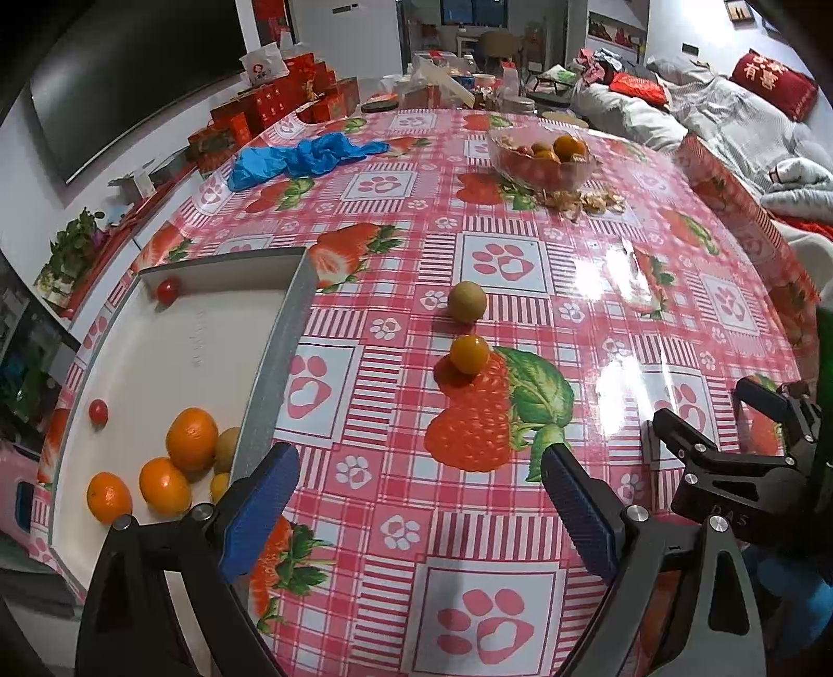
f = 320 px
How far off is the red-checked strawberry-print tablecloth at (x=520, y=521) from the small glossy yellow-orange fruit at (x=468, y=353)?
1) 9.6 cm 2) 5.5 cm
1)
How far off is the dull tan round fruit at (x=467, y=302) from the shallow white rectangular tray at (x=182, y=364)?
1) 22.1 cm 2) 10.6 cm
1)
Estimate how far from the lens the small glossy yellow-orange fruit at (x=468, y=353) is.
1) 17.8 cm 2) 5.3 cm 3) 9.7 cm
1)
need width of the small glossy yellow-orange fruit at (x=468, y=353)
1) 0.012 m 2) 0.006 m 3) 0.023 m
3)
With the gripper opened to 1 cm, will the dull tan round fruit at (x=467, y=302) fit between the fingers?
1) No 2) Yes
1)
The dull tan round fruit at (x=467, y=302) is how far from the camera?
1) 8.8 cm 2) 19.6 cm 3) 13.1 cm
2)
